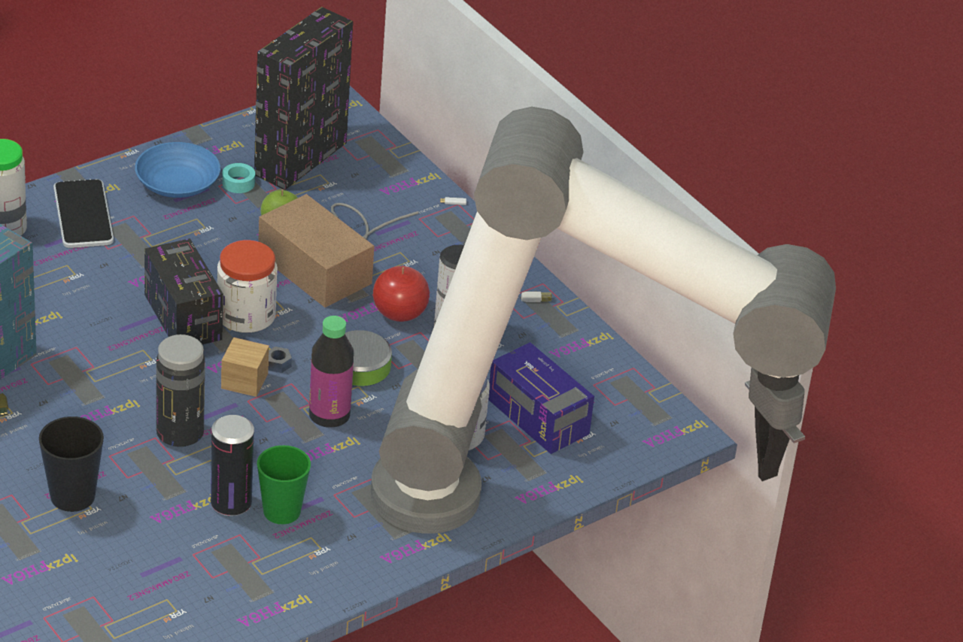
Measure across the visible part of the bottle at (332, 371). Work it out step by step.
True size ≈ 5.5 cm
Opposite edges: (310, 370), (352, 372)
Apparent size = sqrt((352 - 310)^2 + (372 - 370)^2) = 42 px
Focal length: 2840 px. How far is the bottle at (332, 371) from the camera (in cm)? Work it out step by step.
Distance = focal length * true size / apparent size = 2840 * 5.5 / 42 = 371.9 cm
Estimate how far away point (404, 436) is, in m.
3.55
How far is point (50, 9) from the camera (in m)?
5.64
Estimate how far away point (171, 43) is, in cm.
558.2
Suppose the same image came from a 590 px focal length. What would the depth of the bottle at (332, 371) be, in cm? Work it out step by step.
Distance = focal length * true size / apparent size = 590 * 5.5 / 42 = 77.3 cm
